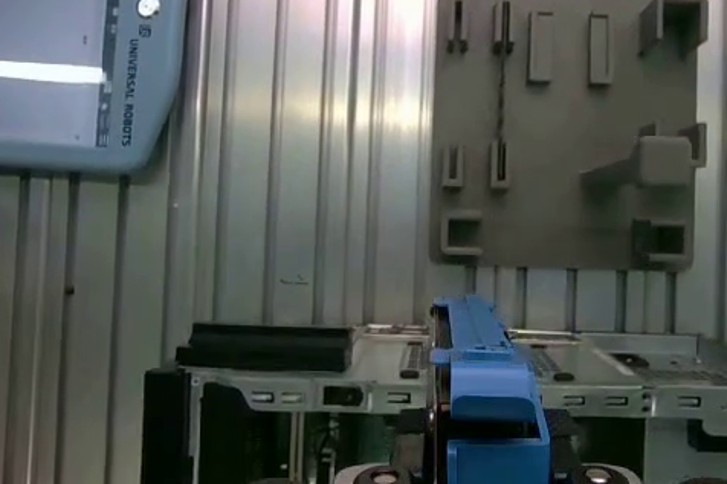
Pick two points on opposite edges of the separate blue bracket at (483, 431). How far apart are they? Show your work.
Real size ≈ 2.0 cm
Opposite edges: (451, 434), (545, 426)
Size in pixels = √((545 - 451)² + (434 - 426)²) = 94 px
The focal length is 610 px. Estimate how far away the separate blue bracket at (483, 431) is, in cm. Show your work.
Distance from the camera = focal length · real size / size in pixels = 610 · 2.0 / 94 = 13.0 cm
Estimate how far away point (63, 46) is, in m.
0.454
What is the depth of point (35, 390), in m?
0.477
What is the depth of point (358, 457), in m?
0.401
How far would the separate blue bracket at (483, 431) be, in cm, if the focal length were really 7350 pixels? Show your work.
Distance from the camera = focal length · real size / size in pixels = 7350 · 2.0 / 94 = 156.4 cm
